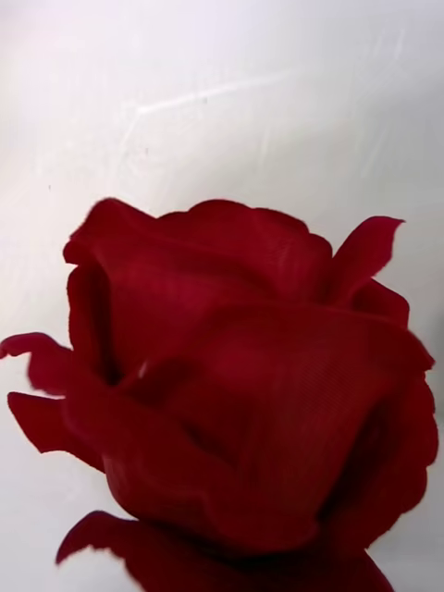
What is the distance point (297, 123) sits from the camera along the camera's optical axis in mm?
114

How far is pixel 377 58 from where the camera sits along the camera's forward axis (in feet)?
0.375

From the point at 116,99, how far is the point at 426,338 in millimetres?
128

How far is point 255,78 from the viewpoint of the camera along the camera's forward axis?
4.63 inches

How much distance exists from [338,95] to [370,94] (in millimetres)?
10

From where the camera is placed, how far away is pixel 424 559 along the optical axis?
0.353ft

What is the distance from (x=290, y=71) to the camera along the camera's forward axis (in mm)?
117

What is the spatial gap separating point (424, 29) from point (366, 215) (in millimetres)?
61

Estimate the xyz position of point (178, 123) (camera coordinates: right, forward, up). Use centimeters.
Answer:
(-1.3, 11.8, 5.6)

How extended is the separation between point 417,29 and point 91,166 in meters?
0.114

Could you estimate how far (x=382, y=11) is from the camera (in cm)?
11.4

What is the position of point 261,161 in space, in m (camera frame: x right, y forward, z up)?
(0.013, 0.115, 0.043)

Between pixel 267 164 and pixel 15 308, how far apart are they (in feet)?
0.321

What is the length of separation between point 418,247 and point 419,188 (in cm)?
1.8

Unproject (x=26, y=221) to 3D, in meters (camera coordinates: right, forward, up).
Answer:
(-0.067, 0.125, 0.026)

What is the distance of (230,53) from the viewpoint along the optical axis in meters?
0.119

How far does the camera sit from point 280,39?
0.117 metres

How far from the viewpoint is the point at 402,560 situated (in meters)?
0.108
